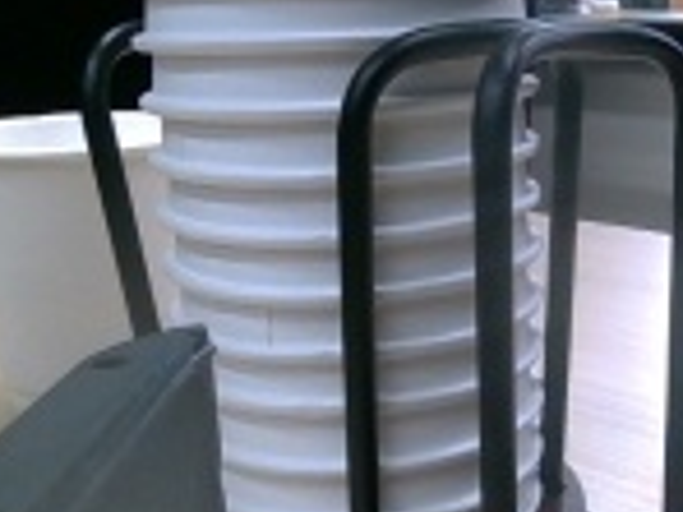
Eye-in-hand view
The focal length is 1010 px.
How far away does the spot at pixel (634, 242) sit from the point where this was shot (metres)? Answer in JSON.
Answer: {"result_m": 0.55}
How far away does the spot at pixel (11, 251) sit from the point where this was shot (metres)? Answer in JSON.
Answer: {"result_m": 0.32}
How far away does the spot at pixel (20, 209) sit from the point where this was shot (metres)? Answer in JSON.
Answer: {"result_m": 0.31}
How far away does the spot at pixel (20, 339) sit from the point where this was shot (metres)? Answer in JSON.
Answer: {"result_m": 0.33}
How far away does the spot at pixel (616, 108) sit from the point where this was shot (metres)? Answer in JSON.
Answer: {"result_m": 1.69}
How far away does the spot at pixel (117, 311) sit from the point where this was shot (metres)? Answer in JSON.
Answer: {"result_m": 0.32}
